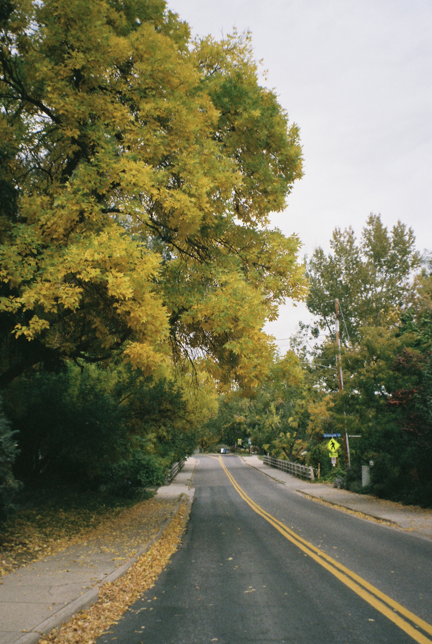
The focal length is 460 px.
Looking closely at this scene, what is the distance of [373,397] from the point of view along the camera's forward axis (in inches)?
707

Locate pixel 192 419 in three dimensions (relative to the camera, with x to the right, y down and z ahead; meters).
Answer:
(-1.03, 4.37, 20.48)

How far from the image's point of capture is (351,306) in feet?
121

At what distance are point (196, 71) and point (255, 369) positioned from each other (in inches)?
271

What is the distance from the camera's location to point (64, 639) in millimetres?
4581

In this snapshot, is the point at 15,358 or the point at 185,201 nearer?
the point at 185,201

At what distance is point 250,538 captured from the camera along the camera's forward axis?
10.7 metres

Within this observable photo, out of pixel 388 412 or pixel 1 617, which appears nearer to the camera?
pixel 1 617

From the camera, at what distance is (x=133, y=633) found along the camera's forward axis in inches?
190

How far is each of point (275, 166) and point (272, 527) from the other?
9.56m

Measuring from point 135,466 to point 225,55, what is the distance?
16540mm

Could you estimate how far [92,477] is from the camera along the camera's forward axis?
1769 centimetres

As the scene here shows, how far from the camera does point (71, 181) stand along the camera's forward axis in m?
8.63

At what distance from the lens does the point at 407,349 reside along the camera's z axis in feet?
52.5

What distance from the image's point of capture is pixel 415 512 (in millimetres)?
14570

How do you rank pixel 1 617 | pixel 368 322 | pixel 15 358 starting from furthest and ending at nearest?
pixel 368 322, pixel 15 358, pixel 1 617

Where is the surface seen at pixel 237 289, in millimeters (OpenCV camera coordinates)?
(419, -641, 8898)

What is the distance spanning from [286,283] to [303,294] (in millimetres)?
449

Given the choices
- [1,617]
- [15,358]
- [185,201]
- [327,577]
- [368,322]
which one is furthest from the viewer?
[368,322]

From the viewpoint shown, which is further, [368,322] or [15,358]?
[368,322]

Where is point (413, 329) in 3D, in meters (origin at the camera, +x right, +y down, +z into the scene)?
(7.75, 0.29, 17.95)

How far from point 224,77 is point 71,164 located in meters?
4.53

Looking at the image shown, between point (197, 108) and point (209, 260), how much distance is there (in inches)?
133
